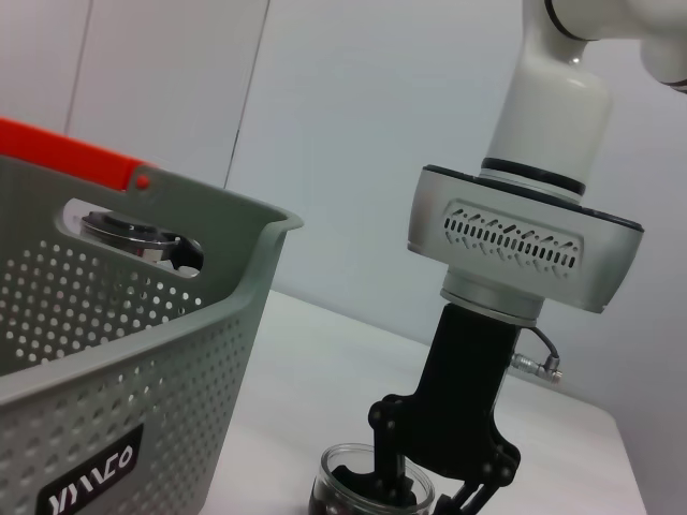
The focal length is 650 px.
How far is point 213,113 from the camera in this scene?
3.127 ft

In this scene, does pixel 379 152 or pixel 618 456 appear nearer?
pixel 618 456

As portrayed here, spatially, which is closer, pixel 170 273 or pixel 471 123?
pixel 170 273

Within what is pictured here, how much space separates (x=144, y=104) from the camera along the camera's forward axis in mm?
853

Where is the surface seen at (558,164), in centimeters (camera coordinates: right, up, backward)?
(12.4, 5.4, -36.8)

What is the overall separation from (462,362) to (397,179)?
21.92 inches

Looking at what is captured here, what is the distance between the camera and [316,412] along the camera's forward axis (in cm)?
60.1

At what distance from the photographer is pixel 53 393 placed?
0.204 meters

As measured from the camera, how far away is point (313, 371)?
0.694 metres

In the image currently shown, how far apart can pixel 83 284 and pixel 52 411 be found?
0.258m

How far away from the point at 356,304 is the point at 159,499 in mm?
643

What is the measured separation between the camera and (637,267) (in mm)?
838

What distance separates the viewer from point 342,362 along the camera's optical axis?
2.451 ft

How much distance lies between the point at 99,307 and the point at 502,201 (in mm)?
277

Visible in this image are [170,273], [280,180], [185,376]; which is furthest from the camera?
[280,180]

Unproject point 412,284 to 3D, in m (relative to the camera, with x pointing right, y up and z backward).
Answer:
(0.106, -0.032, -0.915)

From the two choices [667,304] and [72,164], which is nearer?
[72,164]

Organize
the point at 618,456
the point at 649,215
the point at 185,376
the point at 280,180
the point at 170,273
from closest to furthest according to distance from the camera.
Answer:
the point at 185,376 < the point at 170,273 < the point at 618,456 < the point at 649,215 < the point at 280,180

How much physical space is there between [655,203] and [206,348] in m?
0.703

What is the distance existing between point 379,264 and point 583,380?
31.0cm

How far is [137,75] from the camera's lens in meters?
0.831

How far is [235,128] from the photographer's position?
977mm

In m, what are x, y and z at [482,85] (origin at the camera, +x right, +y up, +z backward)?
(0.191, 0.232, -0.862)
